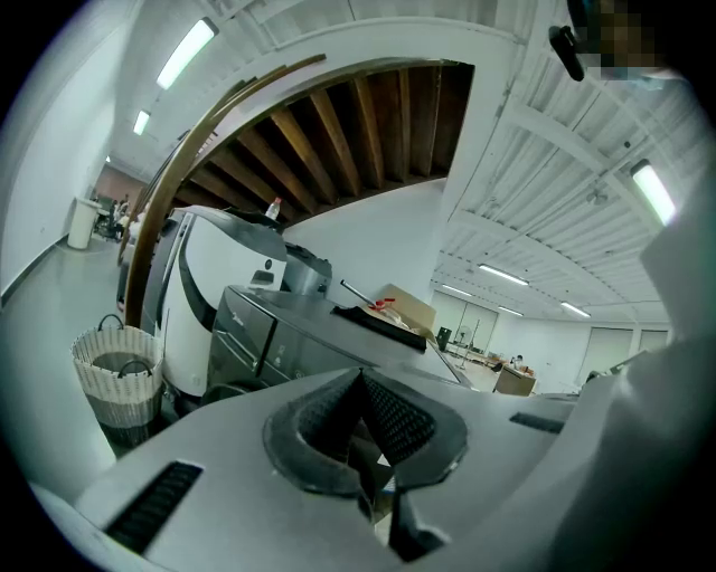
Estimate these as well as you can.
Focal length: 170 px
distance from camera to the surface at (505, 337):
3841 mm
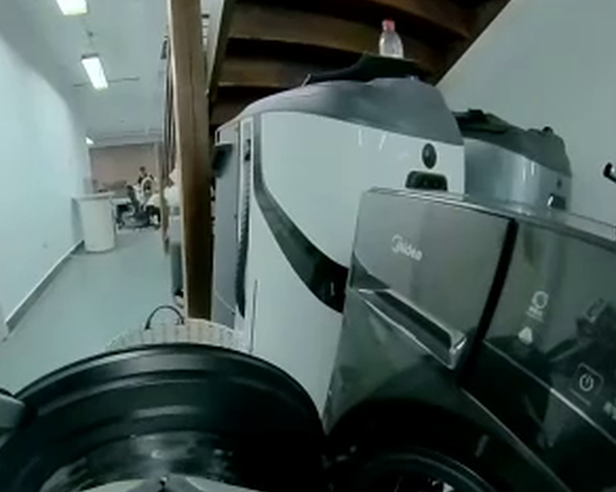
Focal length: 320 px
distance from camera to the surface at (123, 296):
2035 mm
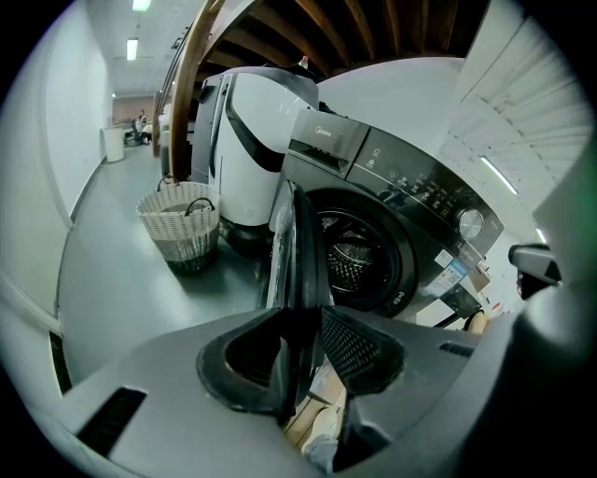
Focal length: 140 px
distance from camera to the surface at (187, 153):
1046 mm
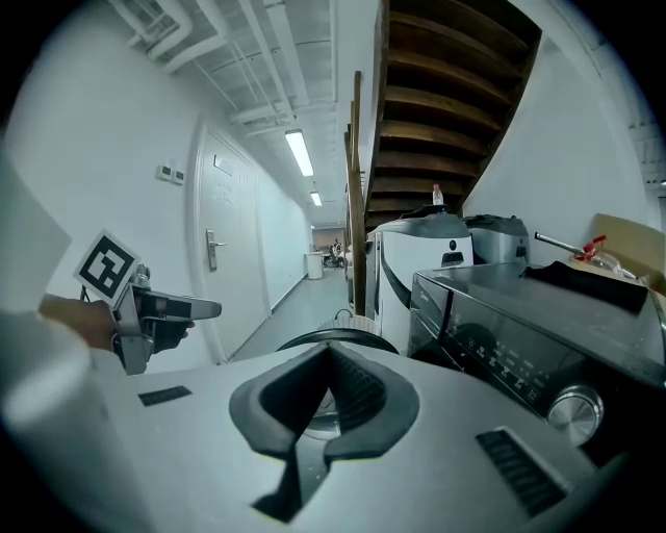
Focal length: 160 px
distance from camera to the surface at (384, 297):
904 mm
